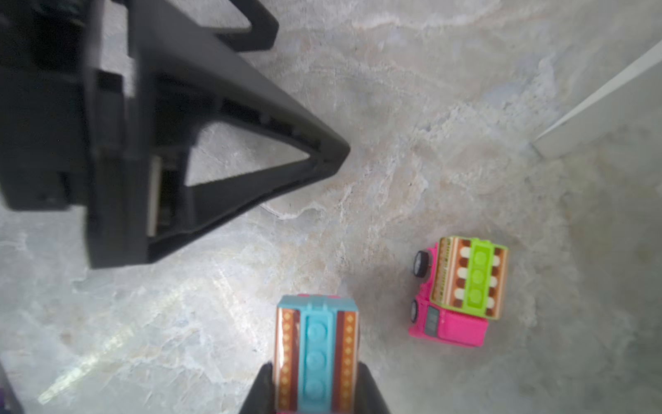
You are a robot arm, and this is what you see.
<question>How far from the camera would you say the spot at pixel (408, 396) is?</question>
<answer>approx. 5.8 inches</answer>
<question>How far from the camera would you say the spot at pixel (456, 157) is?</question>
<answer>approx. 6.3 inches</answer>
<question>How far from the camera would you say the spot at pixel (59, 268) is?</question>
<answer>approx. 6.7 inches</answer>
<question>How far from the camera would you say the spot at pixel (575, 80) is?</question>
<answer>approx. 6.3 inches</answer>
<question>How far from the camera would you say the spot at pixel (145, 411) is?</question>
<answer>approx. 6.1 inches</answer>
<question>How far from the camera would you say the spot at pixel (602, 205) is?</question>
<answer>approx. 5.9 inches</answer>
